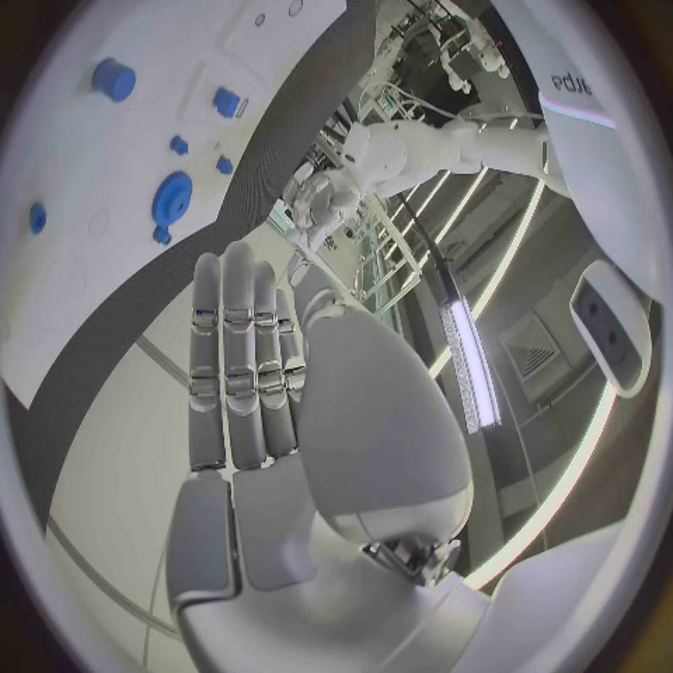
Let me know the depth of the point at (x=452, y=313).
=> 24.3 inches
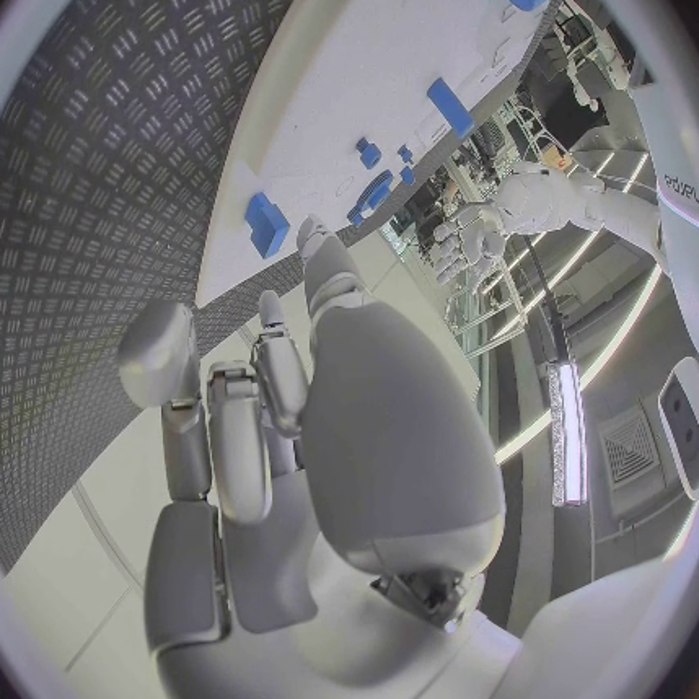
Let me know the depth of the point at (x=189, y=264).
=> 4.5 inches
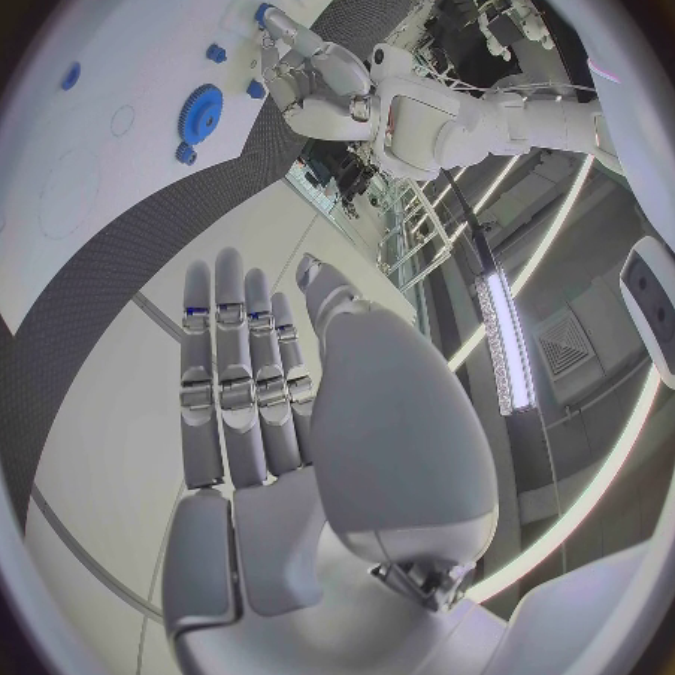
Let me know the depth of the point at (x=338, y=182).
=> 74.2 inches
